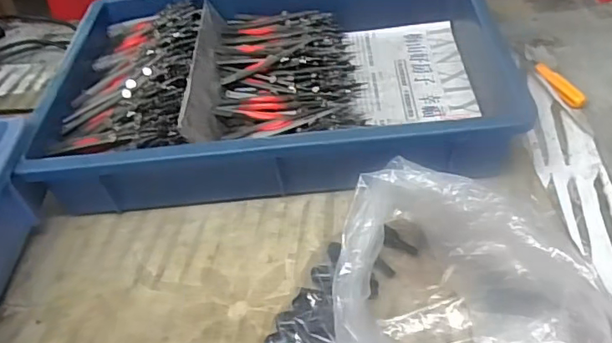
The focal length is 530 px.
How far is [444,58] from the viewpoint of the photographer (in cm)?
60.2

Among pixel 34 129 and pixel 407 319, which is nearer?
pixel 407 319

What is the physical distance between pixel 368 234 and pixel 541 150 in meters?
0.230

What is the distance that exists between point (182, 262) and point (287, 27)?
0.919ft

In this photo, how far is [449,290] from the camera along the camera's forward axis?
1.281ft

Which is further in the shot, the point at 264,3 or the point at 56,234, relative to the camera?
the point at 264,3

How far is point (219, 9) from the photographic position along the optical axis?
0.636 m

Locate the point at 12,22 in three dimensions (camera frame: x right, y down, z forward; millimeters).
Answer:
(-383, -196, 751)

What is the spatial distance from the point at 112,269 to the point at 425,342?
261 millimetres

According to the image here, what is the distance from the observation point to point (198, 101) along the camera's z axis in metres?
0.486

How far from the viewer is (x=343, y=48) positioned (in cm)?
63.1

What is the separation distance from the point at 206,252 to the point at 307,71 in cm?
19.6

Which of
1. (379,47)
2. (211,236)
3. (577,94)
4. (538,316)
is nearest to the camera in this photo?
(538,316)

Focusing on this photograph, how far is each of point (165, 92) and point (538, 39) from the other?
16.69 inches

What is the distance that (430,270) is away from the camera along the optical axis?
41.1 centimetres

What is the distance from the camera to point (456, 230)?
14.30 inches

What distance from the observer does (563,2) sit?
2.190 feet

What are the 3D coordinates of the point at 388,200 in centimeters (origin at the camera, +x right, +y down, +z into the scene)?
(5.8, 2.0, 36.6)

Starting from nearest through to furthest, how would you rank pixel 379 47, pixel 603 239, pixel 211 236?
1. pixel 603 239
2. pixel 211 236
3. pixel 379 47

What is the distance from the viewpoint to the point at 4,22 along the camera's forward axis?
74.7 cm

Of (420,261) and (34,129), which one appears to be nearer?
(420,261)

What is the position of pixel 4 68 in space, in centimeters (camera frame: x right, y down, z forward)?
(-36.9, -12.7, 70.2)

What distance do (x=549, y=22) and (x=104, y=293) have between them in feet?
1.884
